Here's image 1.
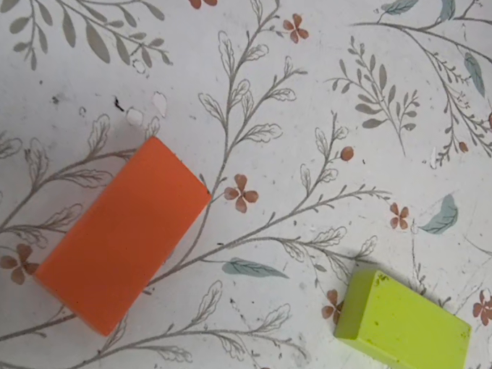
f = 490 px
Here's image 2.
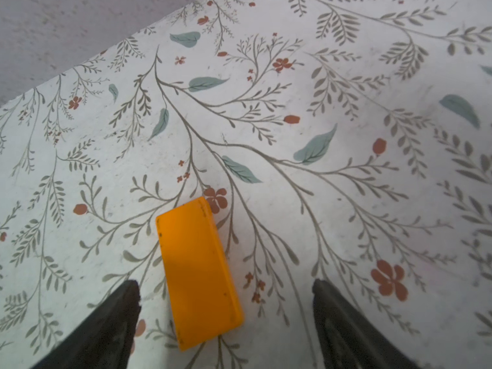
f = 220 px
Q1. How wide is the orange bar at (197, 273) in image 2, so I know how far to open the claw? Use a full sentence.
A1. The orange bar at (197, 273) in image 2 measures 3.0 cm across.

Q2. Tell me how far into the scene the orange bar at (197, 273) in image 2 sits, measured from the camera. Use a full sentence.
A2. The orange bar at (197, 273) in image 2 has a depth from the camera of 10.1 cm.

